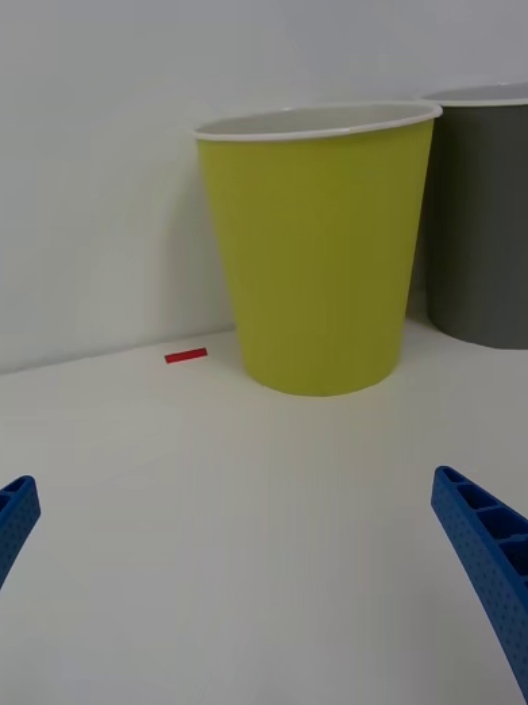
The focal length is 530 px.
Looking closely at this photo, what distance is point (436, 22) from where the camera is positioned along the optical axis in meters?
0.536

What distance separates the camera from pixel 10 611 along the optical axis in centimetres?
31.4

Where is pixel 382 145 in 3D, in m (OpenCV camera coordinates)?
(0.082, -0.144, 0.367)

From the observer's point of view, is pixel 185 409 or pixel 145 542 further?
pixel 185 409

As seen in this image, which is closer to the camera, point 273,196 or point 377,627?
point 377,627

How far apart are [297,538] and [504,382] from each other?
25.3cm

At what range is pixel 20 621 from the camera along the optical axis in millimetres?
307

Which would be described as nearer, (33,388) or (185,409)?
(185,409)

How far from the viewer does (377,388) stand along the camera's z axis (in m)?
0.489

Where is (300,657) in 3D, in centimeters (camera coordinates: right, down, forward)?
(1.9, 15.7, 27.7)

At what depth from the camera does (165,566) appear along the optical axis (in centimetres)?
33.4

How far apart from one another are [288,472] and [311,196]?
204 mm

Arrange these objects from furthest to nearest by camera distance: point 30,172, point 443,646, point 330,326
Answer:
point 30,172, point 330,326, point 443,646

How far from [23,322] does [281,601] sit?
0.397m

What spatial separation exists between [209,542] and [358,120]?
0.408 metres

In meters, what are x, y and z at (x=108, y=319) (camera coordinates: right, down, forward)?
(-0.170, -0.036, 0.572)

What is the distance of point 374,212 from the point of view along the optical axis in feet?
1.304

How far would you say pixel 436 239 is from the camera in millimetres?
534

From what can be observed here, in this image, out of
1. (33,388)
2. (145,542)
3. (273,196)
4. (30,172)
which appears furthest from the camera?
(33,388)

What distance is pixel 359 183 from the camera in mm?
378

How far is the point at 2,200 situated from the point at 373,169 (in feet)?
1.144

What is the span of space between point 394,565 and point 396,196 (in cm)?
25.8

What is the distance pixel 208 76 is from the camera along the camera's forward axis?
0.497 m
